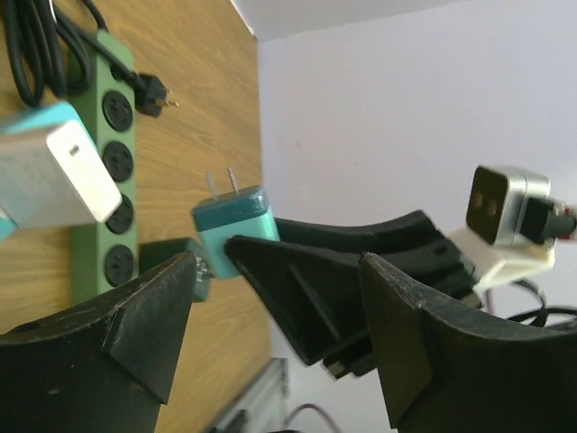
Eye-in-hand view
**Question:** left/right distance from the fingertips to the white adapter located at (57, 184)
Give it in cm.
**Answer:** left: 12.0 centimetres

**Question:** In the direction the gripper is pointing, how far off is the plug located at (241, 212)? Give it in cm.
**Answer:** 4.4 centimetres

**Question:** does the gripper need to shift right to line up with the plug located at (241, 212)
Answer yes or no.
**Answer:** no

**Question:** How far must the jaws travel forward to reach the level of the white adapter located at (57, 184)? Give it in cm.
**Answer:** 5.3 centimetres

